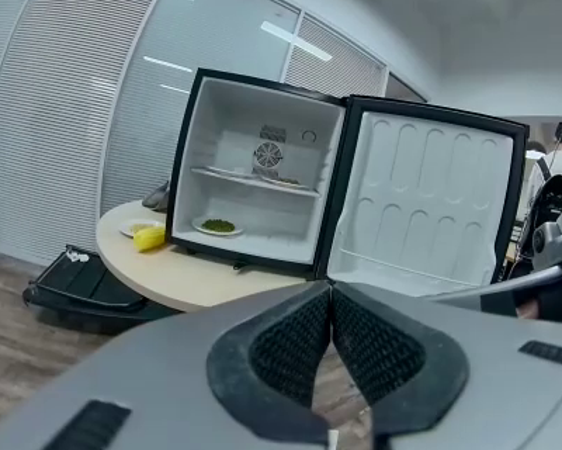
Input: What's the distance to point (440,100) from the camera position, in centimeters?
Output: Close to 207.5 centimeters.
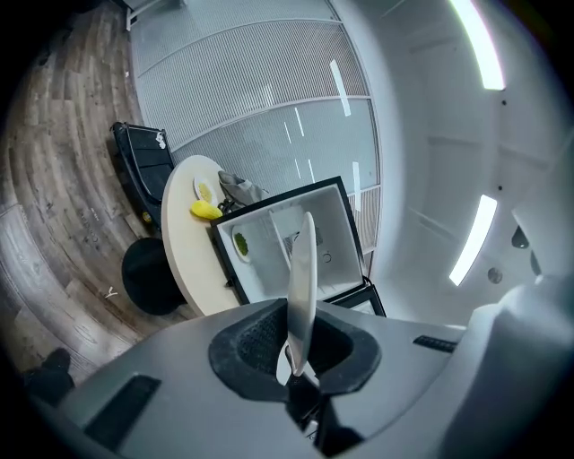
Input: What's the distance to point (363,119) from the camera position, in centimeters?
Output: Close to 115.6 centimeters.
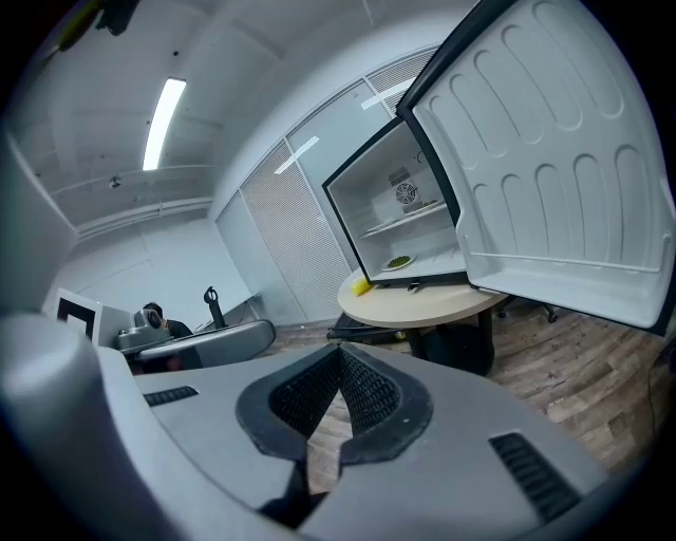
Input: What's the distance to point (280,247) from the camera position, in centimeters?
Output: Close to 214.8 centimeters.
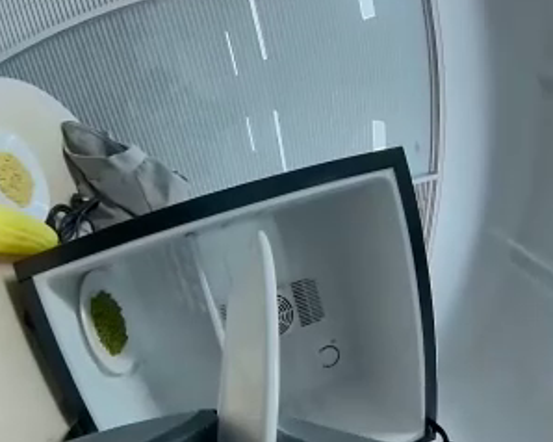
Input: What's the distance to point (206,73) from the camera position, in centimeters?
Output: Close to 111.3 centimeters.
